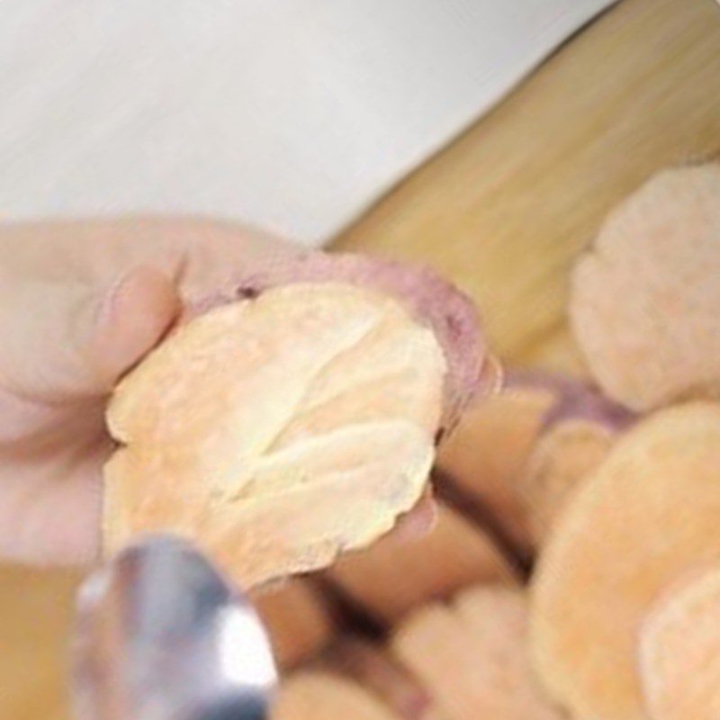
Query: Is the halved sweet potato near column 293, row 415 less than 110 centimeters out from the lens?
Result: yes
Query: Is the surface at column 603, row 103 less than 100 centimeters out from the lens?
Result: yes
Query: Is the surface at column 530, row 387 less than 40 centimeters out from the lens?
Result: no
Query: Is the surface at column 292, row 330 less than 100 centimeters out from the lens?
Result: yes
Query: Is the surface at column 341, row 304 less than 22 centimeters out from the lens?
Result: no
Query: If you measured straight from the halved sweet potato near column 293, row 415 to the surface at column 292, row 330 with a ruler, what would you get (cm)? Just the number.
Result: 1.7
